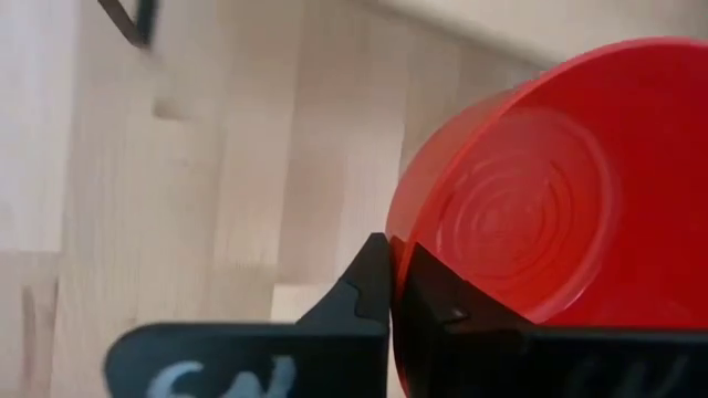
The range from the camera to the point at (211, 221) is 26 centimeters.
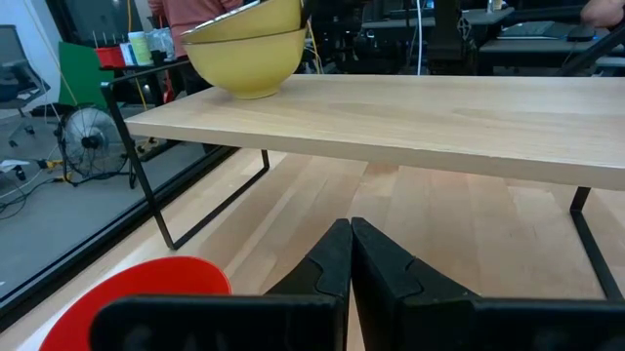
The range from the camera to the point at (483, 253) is 31 centimeters.
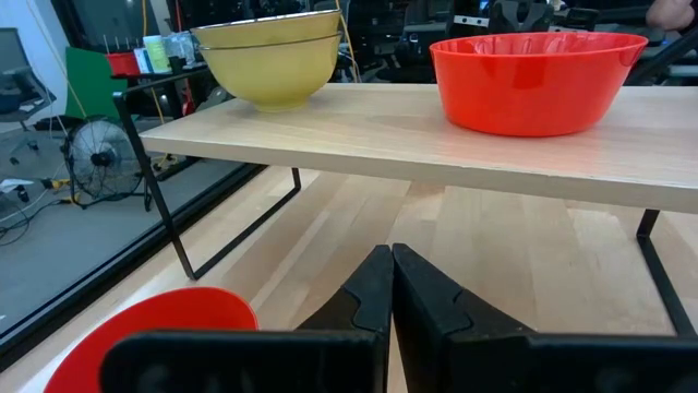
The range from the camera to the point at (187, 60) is 292 centimeters.
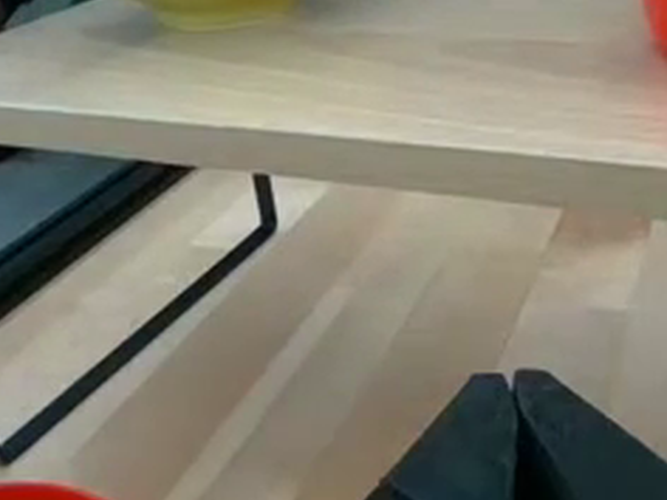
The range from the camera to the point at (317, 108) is 22 centimeters.
